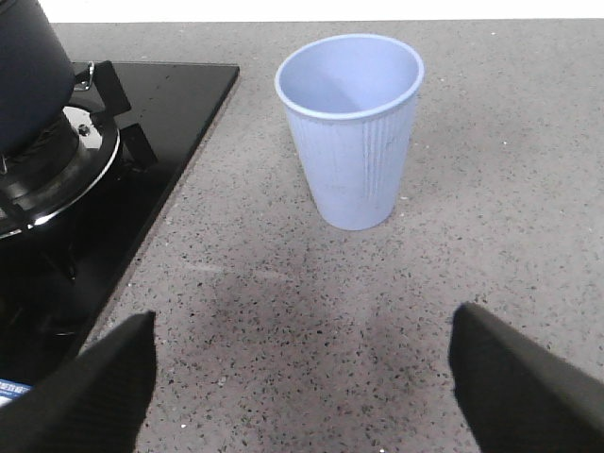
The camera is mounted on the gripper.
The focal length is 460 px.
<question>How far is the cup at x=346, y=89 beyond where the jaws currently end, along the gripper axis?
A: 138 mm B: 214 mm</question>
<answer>B</answer>
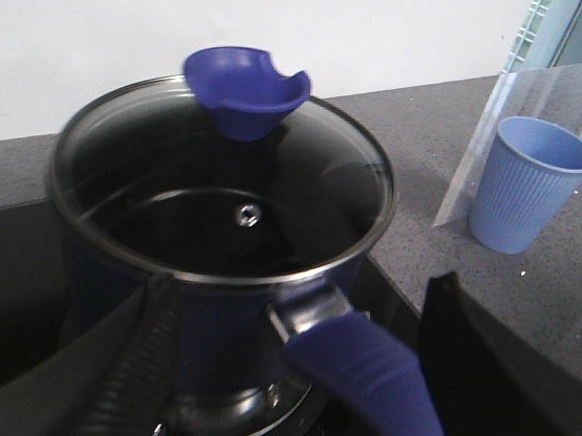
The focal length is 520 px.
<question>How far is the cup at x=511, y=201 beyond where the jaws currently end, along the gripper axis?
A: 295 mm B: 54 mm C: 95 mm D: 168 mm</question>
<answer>A</answer>
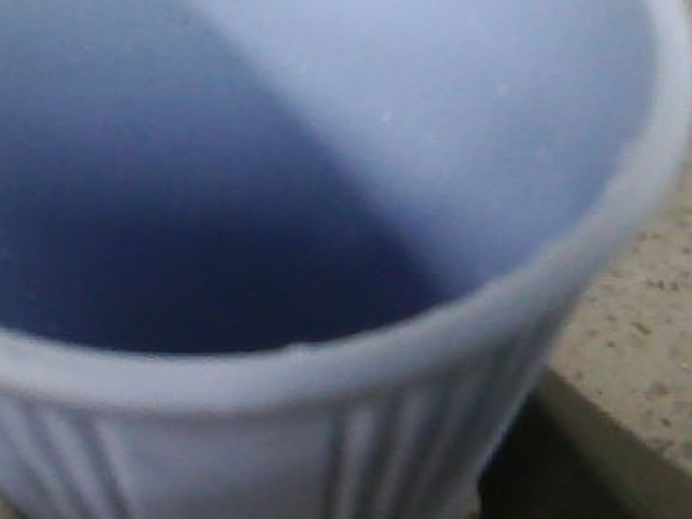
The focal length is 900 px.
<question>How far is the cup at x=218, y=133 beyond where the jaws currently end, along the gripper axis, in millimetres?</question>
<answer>30 mm.</answer>
